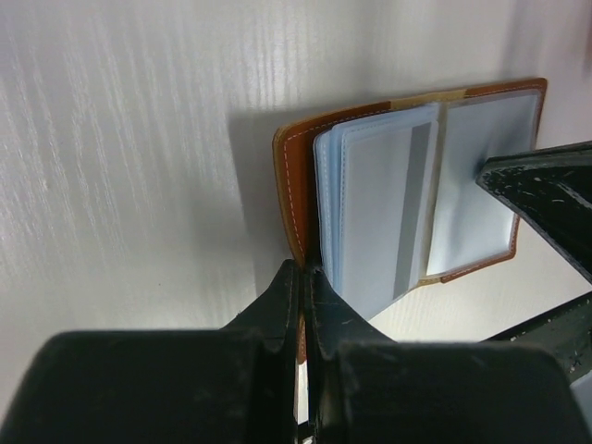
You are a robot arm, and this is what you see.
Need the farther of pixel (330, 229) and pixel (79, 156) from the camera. Pixel (330, 229)
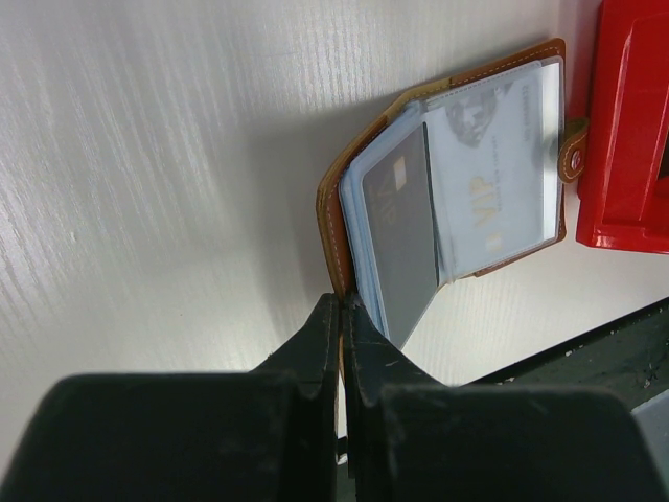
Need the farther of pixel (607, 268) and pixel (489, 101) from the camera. Pixel (607, 268)
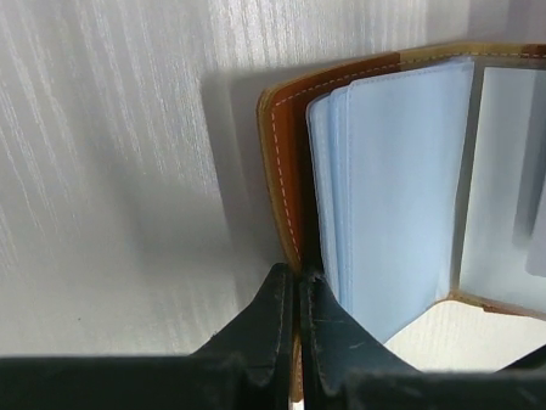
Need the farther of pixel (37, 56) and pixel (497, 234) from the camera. Pixel (497, 234)
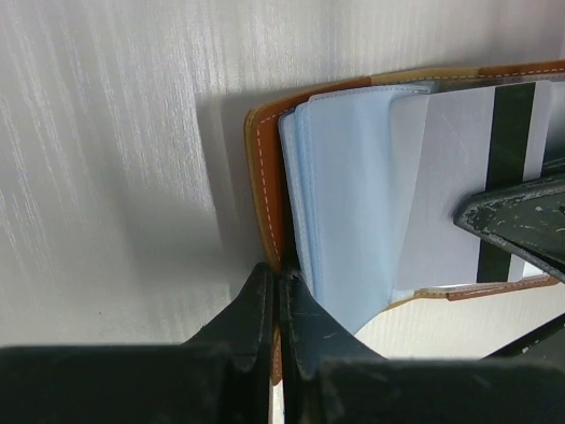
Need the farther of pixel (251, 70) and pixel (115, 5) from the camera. Pixel (251, 70)
